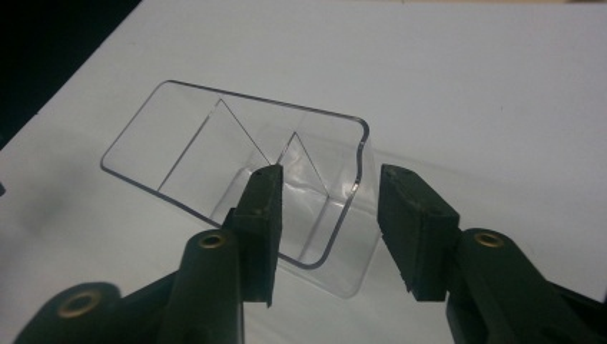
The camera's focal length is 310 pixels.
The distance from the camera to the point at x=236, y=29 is 14.3 in.
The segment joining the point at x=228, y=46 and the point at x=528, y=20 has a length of 11.2 in.
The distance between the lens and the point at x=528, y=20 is 9.4 in.
